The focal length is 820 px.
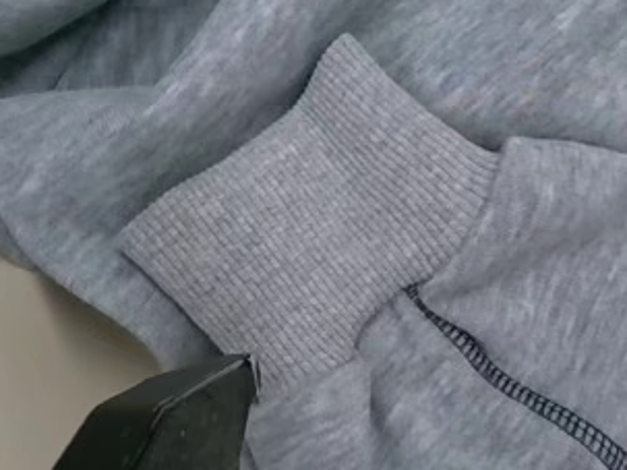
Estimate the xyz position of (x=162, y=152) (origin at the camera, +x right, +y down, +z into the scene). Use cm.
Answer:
(-3.0, -1.6, 17.3)

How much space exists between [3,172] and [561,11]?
4.93 inches

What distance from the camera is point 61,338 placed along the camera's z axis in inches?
8.27

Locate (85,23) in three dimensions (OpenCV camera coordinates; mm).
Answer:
(-53, -49, 207)

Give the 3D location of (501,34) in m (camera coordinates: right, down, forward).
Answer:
(0.042, -0.045, 0.183)

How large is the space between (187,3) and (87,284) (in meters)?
0.07

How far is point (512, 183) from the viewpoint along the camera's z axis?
17.6 cm

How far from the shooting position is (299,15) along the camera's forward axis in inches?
6.88

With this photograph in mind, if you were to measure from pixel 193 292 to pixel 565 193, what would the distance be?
82 mm

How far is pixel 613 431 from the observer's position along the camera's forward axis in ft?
0.55

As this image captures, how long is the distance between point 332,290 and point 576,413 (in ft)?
0.19

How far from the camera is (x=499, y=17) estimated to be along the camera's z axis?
0.601ft

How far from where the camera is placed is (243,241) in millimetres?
170

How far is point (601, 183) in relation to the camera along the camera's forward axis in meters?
0.17

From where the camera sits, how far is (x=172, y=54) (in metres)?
0.20

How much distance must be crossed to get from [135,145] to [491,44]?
80 millimetres

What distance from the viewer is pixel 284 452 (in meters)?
0.17
